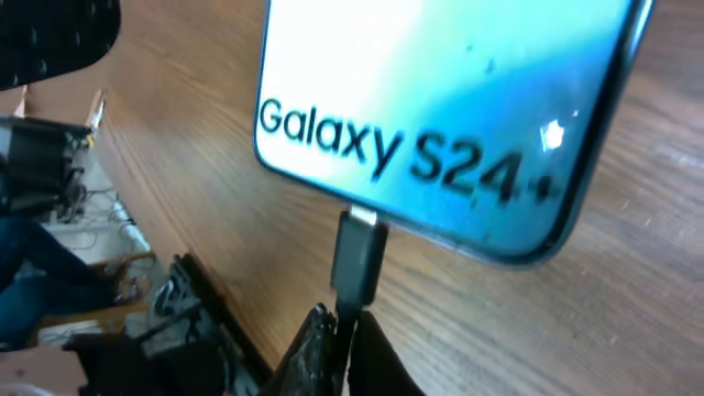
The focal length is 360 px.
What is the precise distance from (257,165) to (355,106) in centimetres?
33.6

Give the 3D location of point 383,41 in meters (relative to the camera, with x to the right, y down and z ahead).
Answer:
(0.006, -0.029, 0.065)

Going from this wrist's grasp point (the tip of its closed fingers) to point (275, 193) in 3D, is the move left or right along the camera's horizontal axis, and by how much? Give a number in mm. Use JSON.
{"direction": "left", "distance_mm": 76}

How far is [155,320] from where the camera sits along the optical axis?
1.418ft

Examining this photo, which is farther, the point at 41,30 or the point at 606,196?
the point at 606,196

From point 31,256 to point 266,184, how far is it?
78.84 inches

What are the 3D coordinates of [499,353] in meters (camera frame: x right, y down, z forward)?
(0.100, 0.104, 0.234)

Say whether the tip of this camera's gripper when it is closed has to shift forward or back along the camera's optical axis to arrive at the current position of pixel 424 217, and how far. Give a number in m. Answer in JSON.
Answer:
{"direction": "back", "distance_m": 0.031}

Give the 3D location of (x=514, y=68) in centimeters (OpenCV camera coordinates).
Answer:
(2.5, -1.9, 5.3)

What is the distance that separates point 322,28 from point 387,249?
232mm

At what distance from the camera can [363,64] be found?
68 millimetres

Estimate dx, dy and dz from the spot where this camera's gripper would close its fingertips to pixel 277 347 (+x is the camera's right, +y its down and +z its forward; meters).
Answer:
(-0.072, 0.119, 0.268)

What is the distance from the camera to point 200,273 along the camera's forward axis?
45.1 centimetres

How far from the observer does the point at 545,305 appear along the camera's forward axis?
21.9 centimetres

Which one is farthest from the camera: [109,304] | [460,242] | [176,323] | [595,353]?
[109,304]

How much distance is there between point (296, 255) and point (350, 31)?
0.985ft

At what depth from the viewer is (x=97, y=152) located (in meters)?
0.695

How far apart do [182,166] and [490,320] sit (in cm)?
43.0

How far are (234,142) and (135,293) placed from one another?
82.41 inches

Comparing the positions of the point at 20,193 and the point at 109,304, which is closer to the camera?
the point at 109,304

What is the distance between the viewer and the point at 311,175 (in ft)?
0.261

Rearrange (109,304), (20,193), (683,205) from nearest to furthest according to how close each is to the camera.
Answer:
(683,205)
(109,304)
(20,193)

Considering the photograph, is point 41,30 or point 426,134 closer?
point 426,134

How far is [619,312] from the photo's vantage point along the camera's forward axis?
0.197 m

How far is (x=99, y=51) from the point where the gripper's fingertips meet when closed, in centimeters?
16.1

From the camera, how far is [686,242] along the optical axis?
18.1 centimetres

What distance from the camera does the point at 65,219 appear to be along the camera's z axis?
11.442ft
